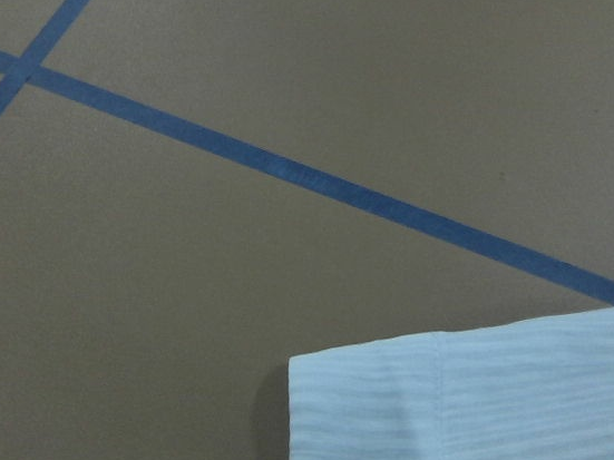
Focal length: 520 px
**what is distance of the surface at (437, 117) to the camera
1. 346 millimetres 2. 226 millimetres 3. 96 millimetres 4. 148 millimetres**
2

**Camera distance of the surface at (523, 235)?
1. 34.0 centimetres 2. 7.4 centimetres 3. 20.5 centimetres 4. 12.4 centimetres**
3

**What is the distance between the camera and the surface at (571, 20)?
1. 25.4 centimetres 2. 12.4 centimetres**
1

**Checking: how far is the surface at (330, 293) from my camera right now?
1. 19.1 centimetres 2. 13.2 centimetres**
1

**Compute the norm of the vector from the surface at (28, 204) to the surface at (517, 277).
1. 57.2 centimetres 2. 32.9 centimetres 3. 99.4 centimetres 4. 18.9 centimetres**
4

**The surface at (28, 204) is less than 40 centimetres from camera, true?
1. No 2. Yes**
2

